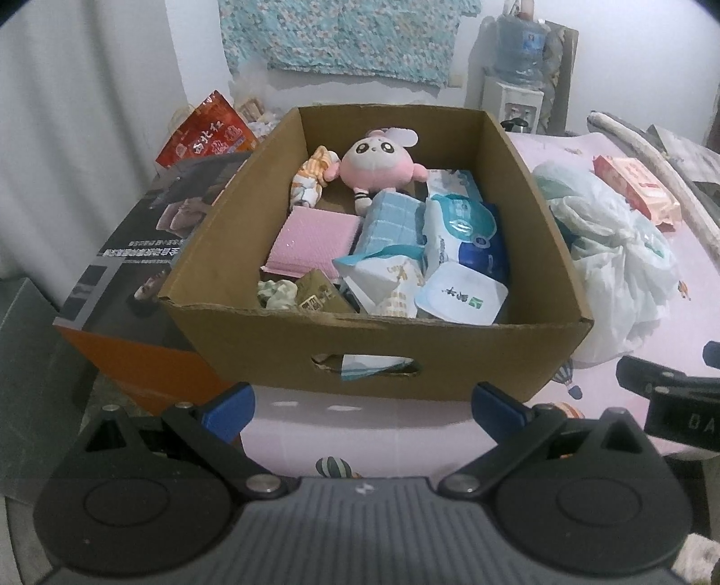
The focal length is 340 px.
**Question:** Depth of the brown cardboard box at column 449, row 355 from the viewer? Tell me briefly.
**Answer:** Roughly 8.2 inches.

**Question:** Tell which is farther away: the knotted white plastic bag at column 616, row 260 or the pink plush toy at column 375, row 169. Answer in a sentence.
**Answer:** The pink plush toy is further.

**Question:** Compute the norm of the vector from the pink sponge at column 312, row 241 to the pink plush toy at column 375, row 169. Tell me briefly.
**Answer:** 5.3 inches or so.

